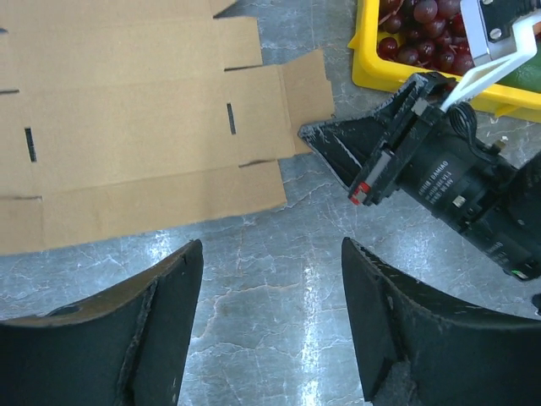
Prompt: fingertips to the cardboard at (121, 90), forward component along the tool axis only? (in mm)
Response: ~195 mm

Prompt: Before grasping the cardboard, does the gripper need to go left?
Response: Yep

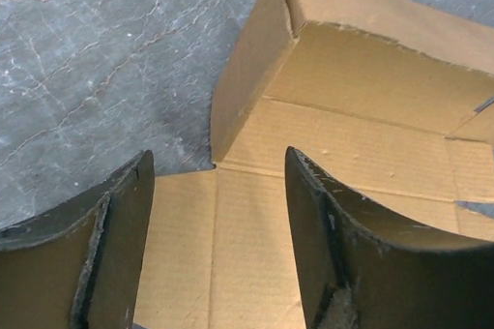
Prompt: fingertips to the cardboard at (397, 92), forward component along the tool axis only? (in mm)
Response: ~73 mm

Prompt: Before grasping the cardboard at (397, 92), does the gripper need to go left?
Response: Nope

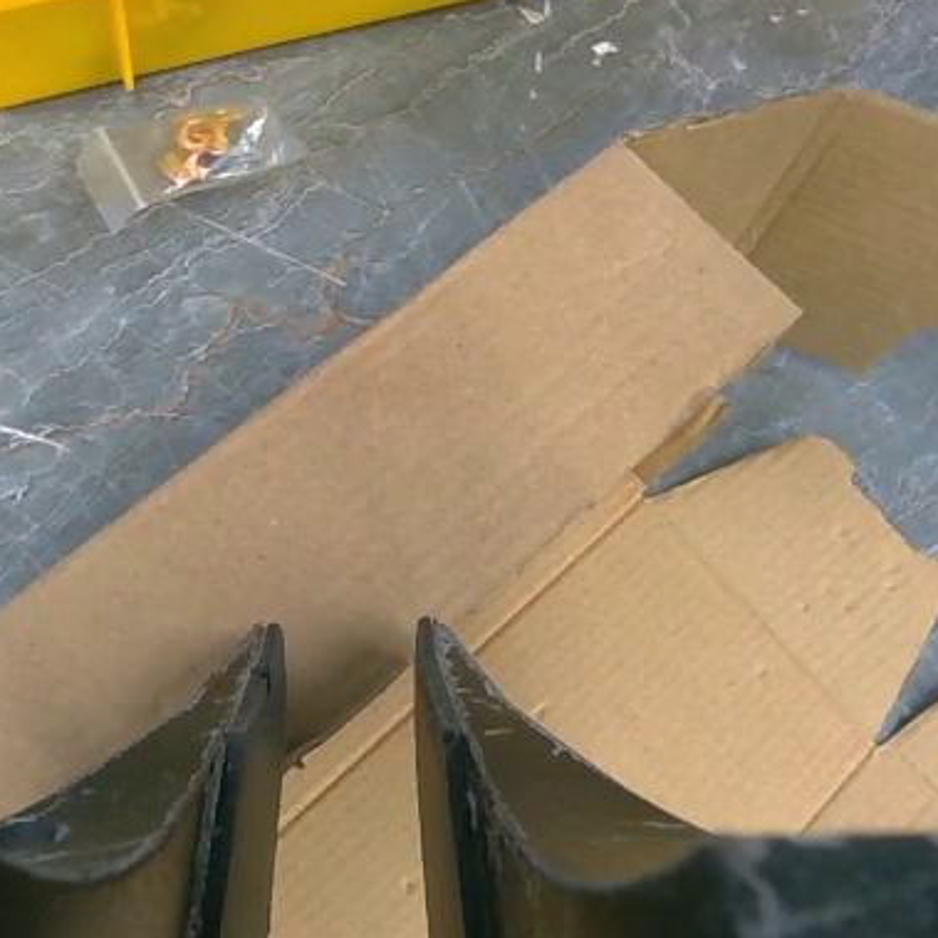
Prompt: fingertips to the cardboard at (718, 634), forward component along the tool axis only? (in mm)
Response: ~64 mm

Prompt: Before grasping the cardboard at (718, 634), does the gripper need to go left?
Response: Nope

